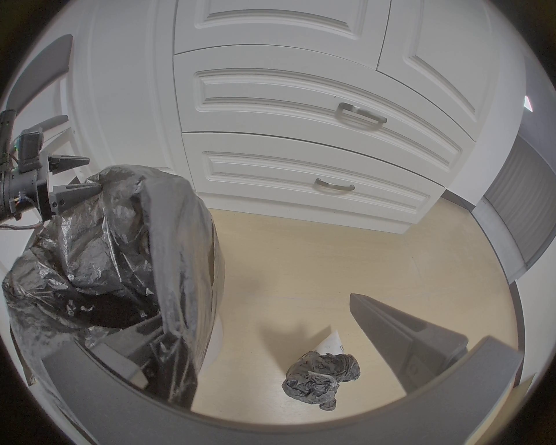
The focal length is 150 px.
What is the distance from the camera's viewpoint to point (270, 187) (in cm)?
40.0

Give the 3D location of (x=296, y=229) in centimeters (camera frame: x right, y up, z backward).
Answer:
(6.1, -2.0, -47.8)

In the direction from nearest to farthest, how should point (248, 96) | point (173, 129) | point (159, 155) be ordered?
point (248, 96) < point (173, 129) < point (159, 155)

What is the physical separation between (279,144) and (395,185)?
1.127ft

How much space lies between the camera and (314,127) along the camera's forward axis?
27.7cm

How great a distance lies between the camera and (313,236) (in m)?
0.466

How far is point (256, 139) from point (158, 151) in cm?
28.6

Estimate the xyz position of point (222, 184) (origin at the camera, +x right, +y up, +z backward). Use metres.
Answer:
(-0.157, 0.109, -0.400)

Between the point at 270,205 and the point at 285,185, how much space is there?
0.299ft

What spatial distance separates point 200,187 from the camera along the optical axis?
1.362 ft

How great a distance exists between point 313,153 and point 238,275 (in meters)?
0.347

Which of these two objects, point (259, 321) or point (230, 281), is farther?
point (230, 281)

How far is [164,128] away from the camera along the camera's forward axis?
0.277 meters

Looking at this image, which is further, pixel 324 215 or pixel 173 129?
pixel 324 215

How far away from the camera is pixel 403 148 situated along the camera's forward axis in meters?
0.275

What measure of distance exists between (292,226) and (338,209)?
0.511ft

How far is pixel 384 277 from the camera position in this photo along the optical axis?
390mm

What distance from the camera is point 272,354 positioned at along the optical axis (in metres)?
0.249

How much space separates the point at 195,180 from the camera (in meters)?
0.396

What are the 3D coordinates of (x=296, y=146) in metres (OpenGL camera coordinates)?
(0.041, 0.171, -0.313)

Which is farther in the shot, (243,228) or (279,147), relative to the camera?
(243,228)

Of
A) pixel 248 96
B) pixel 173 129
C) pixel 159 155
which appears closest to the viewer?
pixel 248 96

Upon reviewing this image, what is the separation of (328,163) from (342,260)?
275 millimetres
